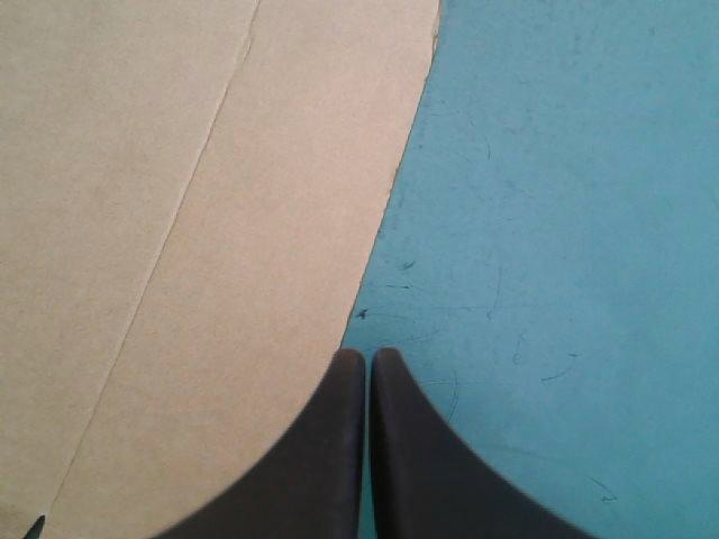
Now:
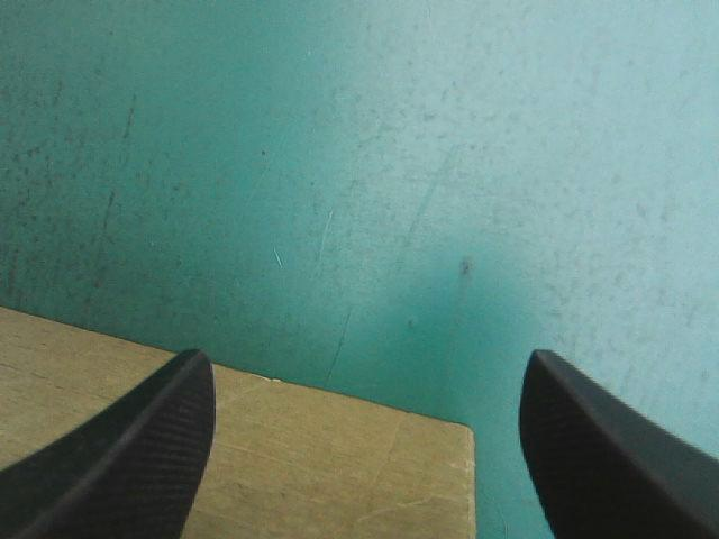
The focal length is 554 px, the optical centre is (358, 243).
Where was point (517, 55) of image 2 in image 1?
out of view
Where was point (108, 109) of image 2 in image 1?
out of view
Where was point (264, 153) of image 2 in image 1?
out of view
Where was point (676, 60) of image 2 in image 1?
out of view
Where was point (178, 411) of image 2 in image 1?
on the gripper
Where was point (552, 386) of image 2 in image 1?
on the gripper
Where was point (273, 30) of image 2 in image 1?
out of view
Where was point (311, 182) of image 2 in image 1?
out of view
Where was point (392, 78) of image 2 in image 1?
out of view
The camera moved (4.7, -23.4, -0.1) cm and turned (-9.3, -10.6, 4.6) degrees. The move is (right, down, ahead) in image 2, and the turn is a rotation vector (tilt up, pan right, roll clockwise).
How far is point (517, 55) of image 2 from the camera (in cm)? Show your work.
In image 1: out of view, so can't triangulate
Depth ≈ 26.6 cm
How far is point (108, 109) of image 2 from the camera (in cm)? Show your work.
In image 1: out of view, so can't triangulate
Depth ≈ 30.5 cm
